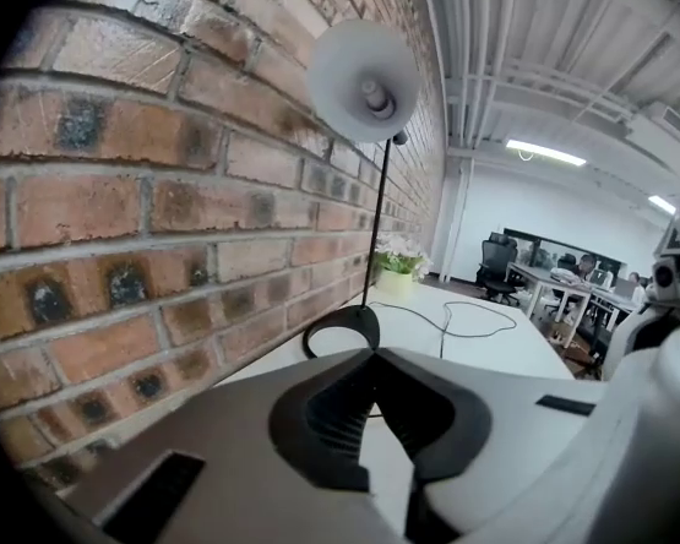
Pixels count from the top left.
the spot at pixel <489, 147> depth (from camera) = 208.7 cm
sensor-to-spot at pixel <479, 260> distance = 295.6 cm
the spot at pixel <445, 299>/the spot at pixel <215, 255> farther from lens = the spot at pixel <445, 299>
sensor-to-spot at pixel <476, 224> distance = 286.4 cm
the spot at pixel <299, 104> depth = 20.3 cm
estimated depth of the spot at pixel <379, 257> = 59.5 cm
